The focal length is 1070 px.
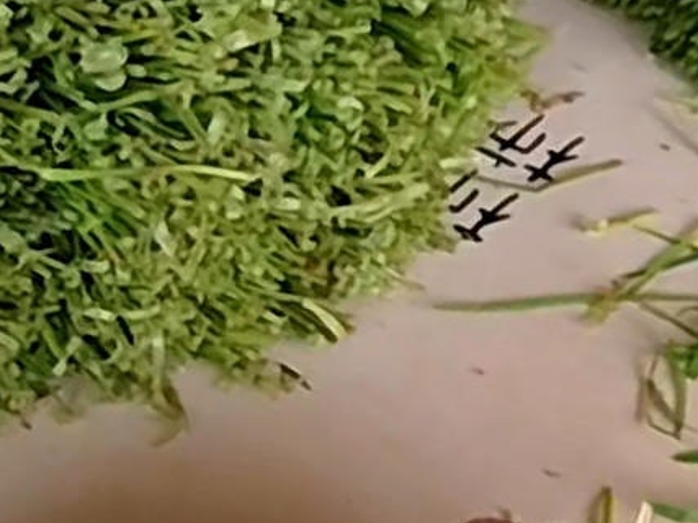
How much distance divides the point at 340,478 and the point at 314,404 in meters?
0.035

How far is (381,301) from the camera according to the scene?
1.549 feet

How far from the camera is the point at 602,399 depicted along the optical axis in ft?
1.458

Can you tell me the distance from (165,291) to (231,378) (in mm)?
47

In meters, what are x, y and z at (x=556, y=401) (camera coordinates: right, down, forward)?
(0.084, 0.057, 0.445)

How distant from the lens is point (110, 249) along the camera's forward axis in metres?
0.419

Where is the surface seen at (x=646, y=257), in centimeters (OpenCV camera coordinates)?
(13.3, -0.2, 49.6)

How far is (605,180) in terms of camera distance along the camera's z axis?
535 mm

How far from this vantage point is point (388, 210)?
473 mm

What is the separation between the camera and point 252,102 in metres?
0.421

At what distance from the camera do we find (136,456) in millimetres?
426

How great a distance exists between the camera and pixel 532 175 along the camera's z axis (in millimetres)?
540

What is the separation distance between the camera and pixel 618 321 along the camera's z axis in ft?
1.541

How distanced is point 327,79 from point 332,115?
0.049ft

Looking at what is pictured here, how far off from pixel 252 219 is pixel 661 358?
17.9cm

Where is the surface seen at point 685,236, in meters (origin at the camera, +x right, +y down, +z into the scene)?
(0.153, -0.011, 0.505)
